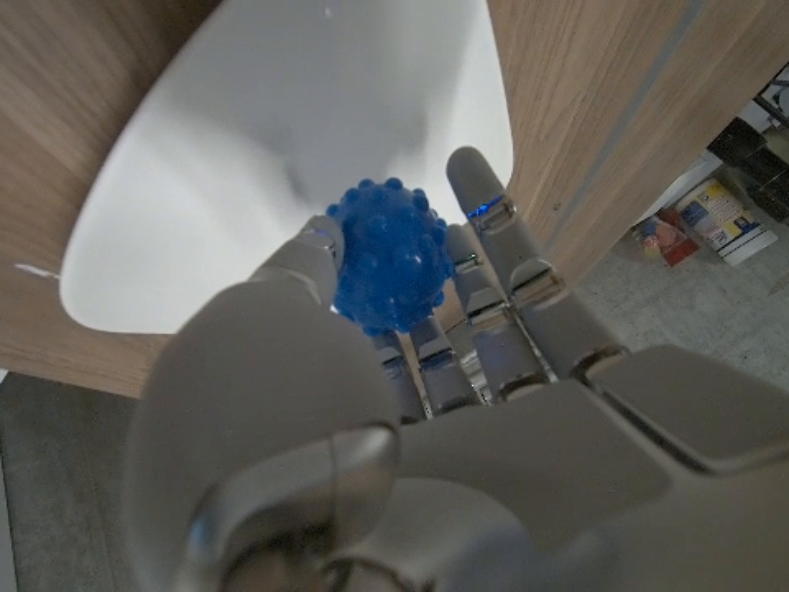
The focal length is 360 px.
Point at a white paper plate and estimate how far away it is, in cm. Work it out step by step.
Pixel: (280, 148)
Endpoints: (81, 212), (497, 52)
Size in pixels = √((497 - 81)² + (212 - 52)²) = 446 px
True size ≈ 17.7 cm
Distance from the camera = focal length × true size / size in pixels = 360 × 17.7 / 446 = 14.3 cm
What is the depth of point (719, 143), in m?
0.535
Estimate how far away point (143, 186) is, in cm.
13.2
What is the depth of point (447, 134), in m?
0.194
